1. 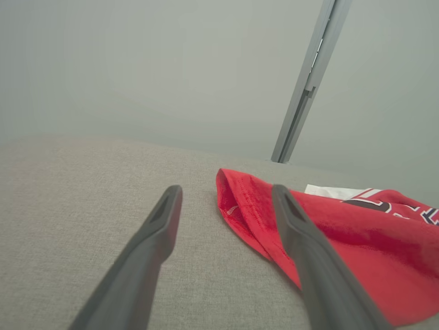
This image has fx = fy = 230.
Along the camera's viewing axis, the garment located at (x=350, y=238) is 9.0 in out.
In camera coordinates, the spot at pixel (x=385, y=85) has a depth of 25.6 in.
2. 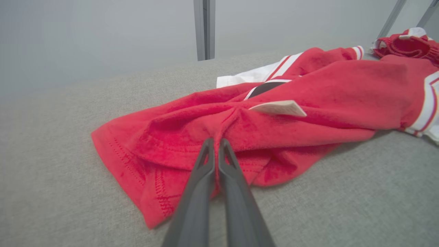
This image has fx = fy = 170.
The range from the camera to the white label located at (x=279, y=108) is 4.2 in.
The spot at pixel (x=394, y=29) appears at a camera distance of 32.2 in.
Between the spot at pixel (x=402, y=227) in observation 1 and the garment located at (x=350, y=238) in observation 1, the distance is 2.0 in.
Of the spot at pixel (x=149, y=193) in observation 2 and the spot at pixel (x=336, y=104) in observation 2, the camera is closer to the spot at pixel (x=149, y=193) in observation 2.
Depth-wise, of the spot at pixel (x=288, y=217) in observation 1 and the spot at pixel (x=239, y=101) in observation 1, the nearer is the spot at pixel (x=288, y=217) in observation 1.
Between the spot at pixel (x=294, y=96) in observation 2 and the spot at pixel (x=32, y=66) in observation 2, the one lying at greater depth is the spot at pixel (x=32, y=66) in observation 2.
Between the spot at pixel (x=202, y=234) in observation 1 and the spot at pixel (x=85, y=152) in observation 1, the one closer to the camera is the spot at pixel (x=202, y=234) in observation 1.
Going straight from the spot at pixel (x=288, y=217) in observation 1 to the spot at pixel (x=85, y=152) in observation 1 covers 14.7 in.
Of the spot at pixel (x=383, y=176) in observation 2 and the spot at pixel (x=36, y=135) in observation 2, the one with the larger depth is the spot at pixel (x=36, y=135) in observation 2.
